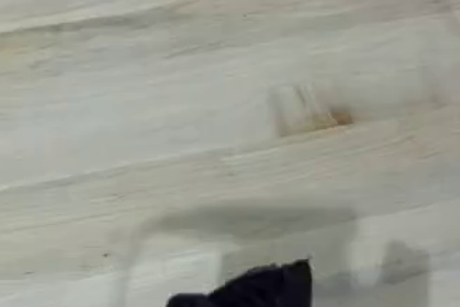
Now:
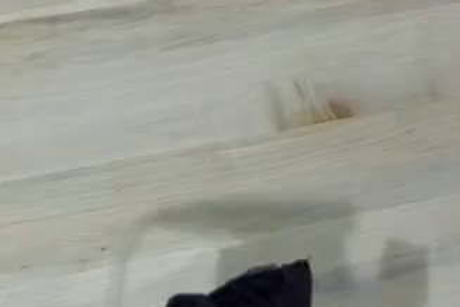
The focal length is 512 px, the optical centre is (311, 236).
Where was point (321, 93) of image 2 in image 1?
[322, 100]
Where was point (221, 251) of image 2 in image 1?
[224, 256]
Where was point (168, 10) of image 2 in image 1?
[171, 18]
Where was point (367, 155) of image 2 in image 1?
[369, 161]
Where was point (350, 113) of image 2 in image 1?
[352, 119]
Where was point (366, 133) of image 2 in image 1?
[368, 139]
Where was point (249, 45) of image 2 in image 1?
[251, 52]
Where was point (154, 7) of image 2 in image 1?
[157, 15]
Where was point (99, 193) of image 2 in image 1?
[102, 199]
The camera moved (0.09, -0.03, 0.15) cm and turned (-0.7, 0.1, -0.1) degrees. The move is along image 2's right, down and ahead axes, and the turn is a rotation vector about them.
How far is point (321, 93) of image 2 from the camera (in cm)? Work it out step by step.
Same point in image 1: (322, 100)
Lens distortion: small
Corrected for the turn = (322, 100) rotated by (0.7, -0.1, 0.1) degrees = (321, 93)
Parallax in x = 321 - 321 = 0 px, too small to triangulate
Estimated depth ≈ 48.7 cm
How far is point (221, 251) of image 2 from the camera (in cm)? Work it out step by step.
Same point in image 1: (224, 256)
Lens distortion: small
Corrected for the turn = (224, 256) rotated by (0.7, -0.1, 0.1) degrees = (223, 250)
Parallax in x = 223 - 221 = 2 px, too small to triangulate
Estimated depth ≈ 47.7 cm
